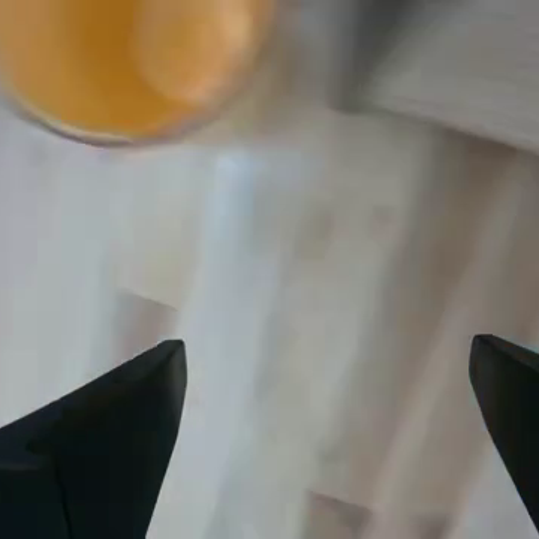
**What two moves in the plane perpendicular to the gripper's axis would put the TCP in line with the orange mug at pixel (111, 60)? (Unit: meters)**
The gripper should go 0.058 m to the left and 0.066 m up.

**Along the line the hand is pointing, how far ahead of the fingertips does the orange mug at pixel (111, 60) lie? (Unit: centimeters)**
5.1 cm ahead.

